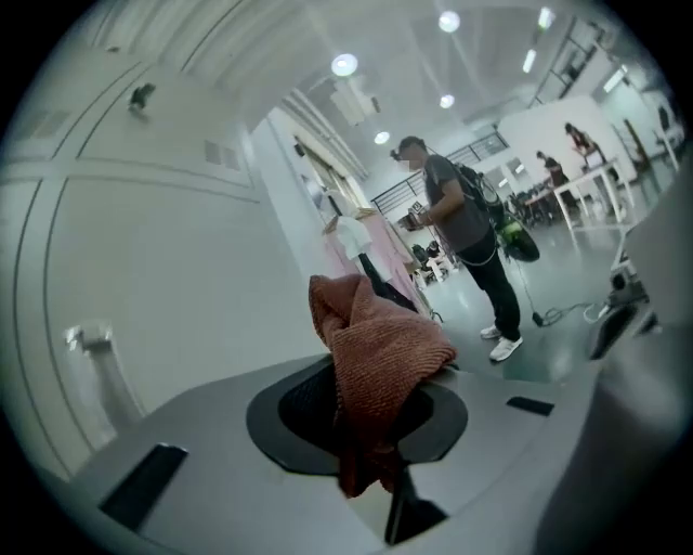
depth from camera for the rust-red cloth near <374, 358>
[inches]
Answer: Maybe 3.1 inches.
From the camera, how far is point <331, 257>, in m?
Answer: It's roughly 1.218 meters from the lens.
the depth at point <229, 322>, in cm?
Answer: About 13.6 centimeters from the camera.
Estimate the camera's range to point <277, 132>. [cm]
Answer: Somewhere near 159.7 centimeters.
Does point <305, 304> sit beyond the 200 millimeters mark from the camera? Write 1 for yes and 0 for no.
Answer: 1
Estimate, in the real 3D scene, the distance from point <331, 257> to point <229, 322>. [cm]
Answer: My estimate is 109.8 centimeters.
